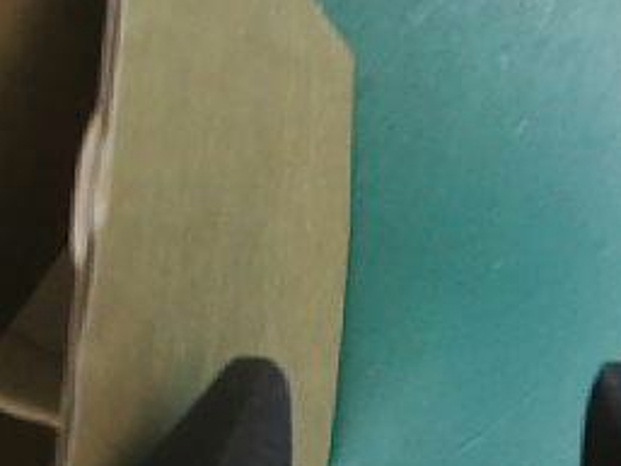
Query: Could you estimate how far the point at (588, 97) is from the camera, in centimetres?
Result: 26.2 centimetres
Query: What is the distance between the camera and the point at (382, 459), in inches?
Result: 11.0 inches
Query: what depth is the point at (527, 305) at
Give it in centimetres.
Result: 26.9 centimetres
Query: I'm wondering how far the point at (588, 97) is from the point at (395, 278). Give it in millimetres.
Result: 60 millimetres
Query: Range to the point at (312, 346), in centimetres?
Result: 23.1 centimetres
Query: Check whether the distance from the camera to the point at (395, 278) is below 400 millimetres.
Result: yep
